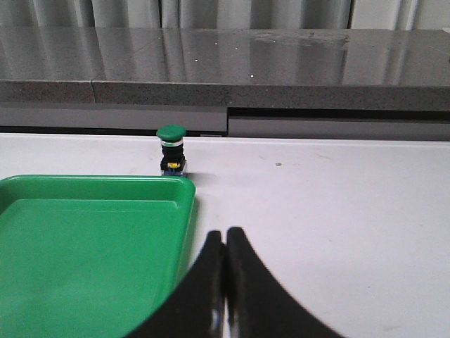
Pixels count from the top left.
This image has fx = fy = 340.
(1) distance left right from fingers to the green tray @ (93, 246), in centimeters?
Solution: 14.1 cm left.
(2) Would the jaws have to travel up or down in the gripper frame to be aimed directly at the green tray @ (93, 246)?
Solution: Down.
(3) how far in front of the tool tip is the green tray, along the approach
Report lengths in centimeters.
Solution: 21.9 cm.
